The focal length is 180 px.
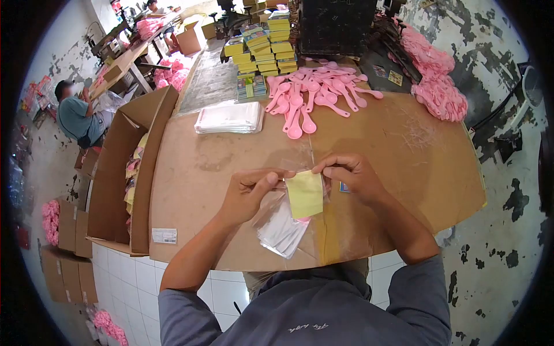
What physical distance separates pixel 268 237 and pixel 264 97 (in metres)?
0.396

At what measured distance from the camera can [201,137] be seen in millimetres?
463

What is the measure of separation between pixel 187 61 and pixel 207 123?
224.7 centimetres

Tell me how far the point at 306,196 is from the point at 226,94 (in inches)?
17.69

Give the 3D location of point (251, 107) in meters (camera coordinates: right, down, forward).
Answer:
(-0.080, -0.169, 0.445)

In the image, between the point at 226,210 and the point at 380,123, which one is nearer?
the point at 226,210

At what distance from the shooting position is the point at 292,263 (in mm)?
336

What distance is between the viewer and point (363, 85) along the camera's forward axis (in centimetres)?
51.6

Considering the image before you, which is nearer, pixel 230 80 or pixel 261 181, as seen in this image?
pixel 261 181

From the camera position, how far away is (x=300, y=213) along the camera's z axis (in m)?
0.315

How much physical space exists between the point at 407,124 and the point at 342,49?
30.7cm

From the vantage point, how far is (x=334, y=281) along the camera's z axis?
39.0 cm

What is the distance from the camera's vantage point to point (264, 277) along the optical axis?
18.60 inches

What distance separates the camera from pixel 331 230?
0.359 m

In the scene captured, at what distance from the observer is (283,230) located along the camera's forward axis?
35.8cm

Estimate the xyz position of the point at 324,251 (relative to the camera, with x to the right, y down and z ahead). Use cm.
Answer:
(9.1, 16.9, 34.2)

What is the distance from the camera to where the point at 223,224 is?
11.11 inches

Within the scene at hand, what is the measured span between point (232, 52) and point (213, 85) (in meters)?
0.162

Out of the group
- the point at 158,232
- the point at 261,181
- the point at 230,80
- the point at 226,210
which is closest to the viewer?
the point at 261,181

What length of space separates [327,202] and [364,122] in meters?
0.255

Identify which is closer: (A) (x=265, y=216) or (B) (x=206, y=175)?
(A) (x=265, y=216)

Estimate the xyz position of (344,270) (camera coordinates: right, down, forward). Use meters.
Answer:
(0.188, 0.297, 0.451)

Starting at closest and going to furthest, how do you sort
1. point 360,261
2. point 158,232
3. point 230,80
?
point 158,232 < point 360,261 < point 230,80
